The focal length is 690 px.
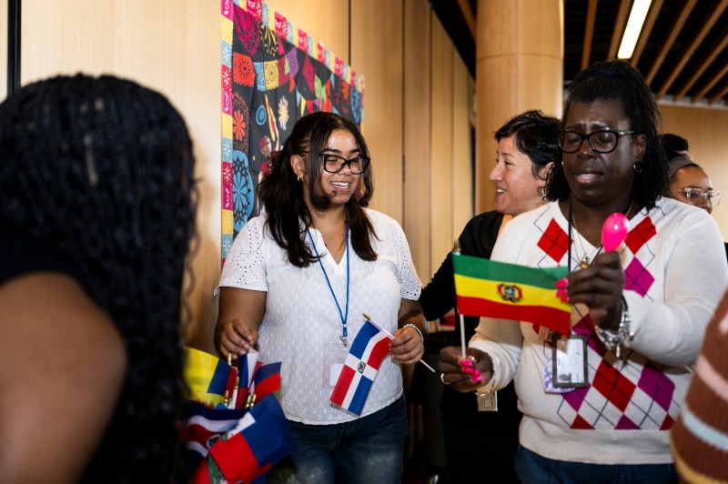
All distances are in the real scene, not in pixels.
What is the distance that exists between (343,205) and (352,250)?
0.20 metres

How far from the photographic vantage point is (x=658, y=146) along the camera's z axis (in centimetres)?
181

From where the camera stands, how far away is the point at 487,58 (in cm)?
573

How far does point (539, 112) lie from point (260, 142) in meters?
1.13

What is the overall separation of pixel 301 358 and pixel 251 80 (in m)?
1.13

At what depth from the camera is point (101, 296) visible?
97 centimetres

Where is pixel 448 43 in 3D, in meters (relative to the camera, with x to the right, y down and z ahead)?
(1.05, -2.48, 8.63)

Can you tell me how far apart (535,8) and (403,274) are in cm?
380

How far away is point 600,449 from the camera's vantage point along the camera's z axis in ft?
5.45

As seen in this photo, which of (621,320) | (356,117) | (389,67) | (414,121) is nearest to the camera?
(621,320)

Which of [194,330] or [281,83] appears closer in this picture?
[194,330]

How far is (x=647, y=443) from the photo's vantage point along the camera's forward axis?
164 cm

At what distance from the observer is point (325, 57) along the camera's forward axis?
3588 millimetres

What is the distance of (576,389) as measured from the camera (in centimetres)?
169

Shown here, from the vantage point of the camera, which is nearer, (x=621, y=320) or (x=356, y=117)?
(x=621, y=320)

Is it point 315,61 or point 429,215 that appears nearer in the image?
point 315,61

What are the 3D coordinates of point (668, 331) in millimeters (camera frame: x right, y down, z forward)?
(632, 186, 1439)

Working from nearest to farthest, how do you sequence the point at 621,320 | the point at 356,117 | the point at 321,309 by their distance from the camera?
the point at 621,320
the point at 321,309
the point at 356,117

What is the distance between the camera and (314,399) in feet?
7.55

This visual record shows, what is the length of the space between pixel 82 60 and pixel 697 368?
1.63 m

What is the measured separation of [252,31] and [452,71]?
6655 millimetres

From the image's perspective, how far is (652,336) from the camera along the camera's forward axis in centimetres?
144

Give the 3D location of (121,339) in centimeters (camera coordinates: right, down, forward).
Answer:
(-33, 13, 94)
